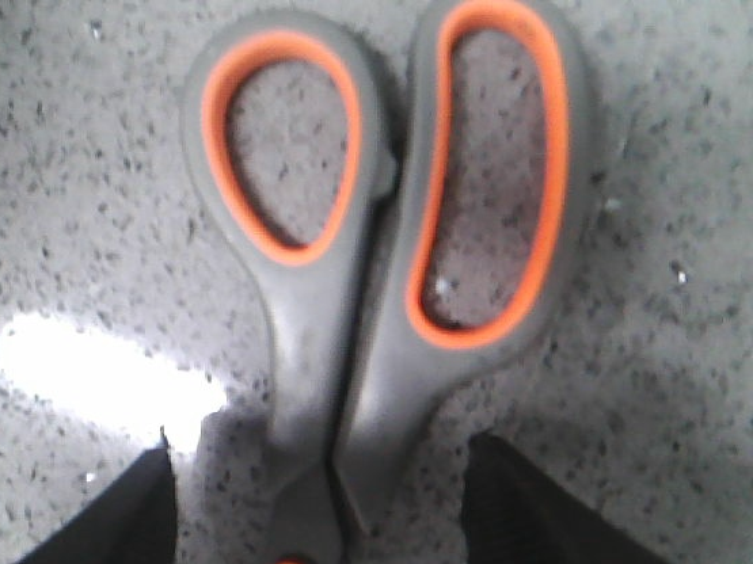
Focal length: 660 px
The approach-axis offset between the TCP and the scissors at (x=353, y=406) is 1.5cm.
